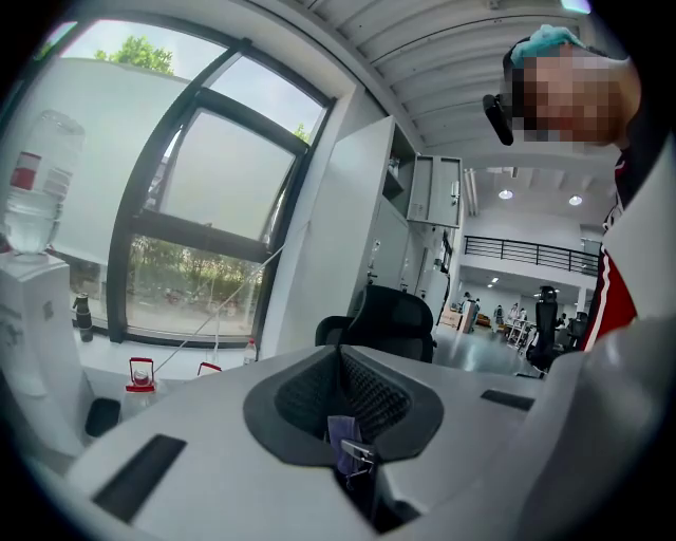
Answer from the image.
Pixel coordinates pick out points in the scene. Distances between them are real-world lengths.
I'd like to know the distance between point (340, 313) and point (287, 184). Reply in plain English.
A straight line from point (340, 313) to point (287, 184) would be 99.0 centimetres long.
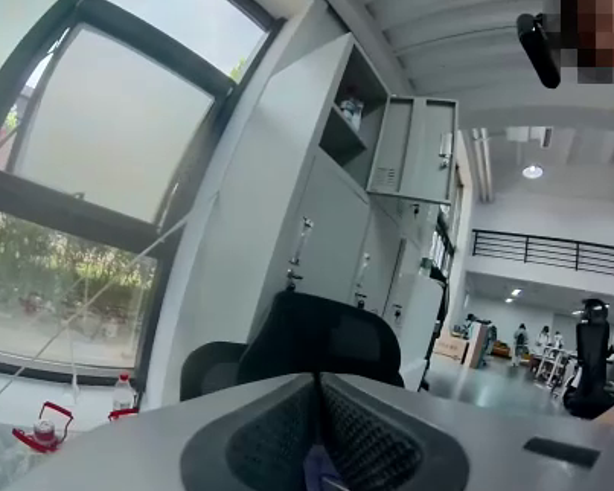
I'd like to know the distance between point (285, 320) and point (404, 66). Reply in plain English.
A straight line from point (285, 320) to point (404, 66) would be 223.5 centimetres long.
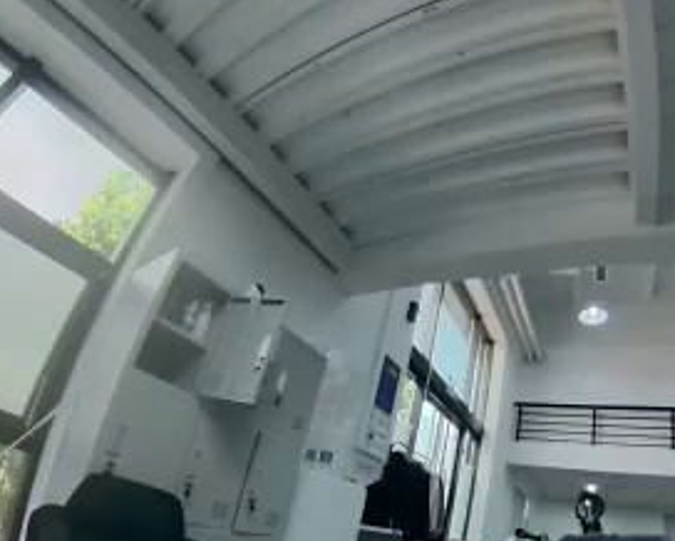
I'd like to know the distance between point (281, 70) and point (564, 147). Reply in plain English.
A straight line from point (281, 70) to point (564, 147) would be 149.7 centimetres long.
